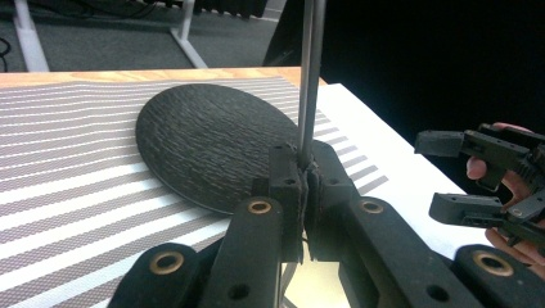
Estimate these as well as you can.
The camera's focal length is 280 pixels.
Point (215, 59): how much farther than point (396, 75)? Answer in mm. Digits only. 725
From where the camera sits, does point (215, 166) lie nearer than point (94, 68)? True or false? true
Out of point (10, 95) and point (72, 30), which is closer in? point (10, 95)
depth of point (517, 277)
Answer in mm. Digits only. 52
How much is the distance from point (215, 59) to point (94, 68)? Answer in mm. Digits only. 696
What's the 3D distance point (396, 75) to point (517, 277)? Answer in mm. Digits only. 1123
